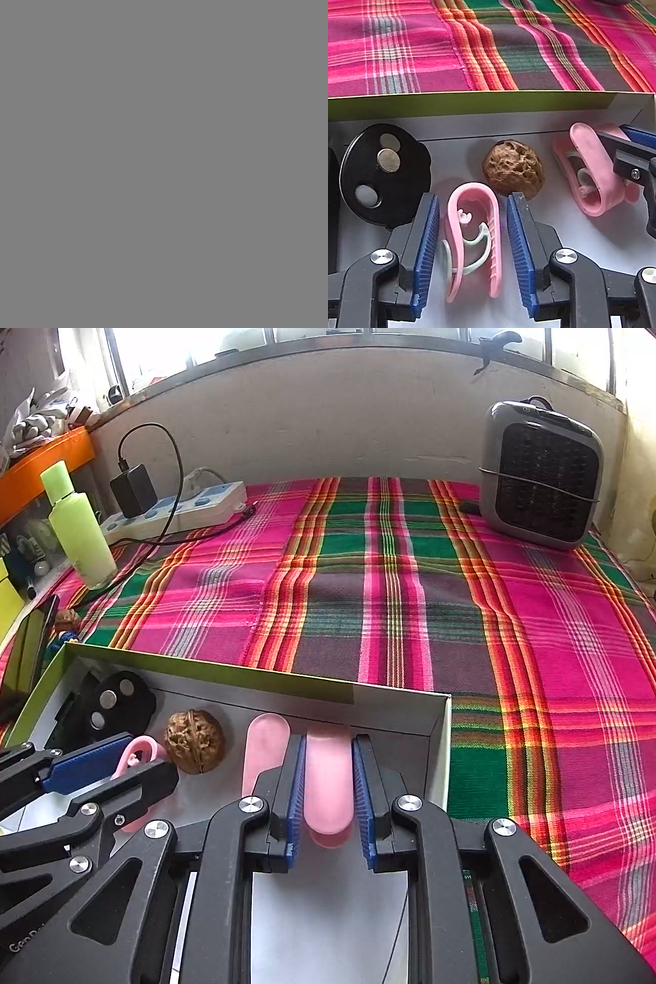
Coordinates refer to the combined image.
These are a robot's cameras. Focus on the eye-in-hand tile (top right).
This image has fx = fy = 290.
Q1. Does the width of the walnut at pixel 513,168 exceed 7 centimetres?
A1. No.

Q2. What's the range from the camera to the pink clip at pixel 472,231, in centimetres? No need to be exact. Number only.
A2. 12

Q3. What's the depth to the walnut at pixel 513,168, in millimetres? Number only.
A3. 122

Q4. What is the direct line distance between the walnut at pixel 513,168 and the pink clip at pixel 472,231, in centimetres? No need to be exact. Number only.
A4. 3

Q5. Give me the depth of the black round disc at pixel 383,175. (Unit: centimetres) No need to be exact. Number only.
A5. 11

